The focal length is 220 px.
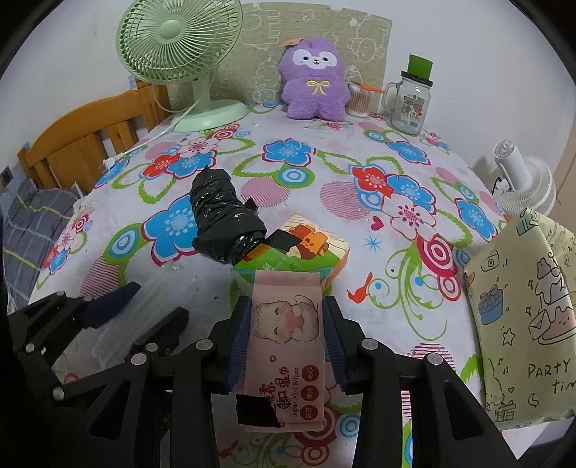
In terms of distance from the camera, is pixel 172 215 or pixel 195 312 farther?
pixel 172 215

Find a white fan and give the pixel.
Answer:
(522, 180)

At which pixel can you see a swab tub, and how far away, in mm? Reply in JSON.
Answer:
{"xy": [358, 99], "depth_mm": 390}

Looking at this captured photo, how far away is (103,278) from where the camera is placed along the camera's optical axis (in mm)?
157

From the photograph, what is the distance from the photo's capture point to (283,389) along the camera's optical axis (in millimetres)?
92

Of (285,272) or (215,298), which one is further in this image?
(215,298)

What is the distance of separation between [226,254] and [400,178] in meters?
0.245

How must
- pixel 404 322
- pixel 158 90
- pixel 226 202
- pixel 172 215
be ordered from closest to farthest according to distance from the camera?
pixel 404 322
pixel 226 202
pixel 172 215
pixel 158 90

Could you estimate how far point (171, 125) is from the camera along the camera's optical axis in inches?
13.87

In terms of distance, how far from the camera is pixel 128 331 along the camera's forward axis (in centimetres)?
13.0

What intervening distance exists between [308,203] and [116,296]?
19.2cm

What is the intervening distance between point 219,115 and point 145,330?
391 millimetres

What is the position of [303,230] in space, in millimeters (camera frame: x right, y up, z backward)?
(12, 12, -162)

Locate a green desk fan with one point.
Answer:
(179,46)

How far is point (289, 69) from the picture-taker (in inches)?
13.37

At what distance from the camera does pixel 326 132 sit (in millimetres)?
343

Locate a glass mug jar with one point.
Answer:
(408, 104)

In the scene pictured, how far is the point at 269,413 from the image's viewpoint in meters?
0.086

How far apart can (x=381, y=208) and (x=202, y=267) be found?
0.187m

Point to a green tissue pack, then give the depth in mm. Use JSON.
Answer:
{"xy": [305, 252], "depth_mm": 150}

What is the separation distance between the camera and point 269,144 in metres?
0.304

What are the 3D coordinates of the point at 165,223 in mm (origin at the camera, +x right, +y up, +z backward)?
(-121, 24, -200)

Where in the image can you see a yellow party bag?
[522,323]
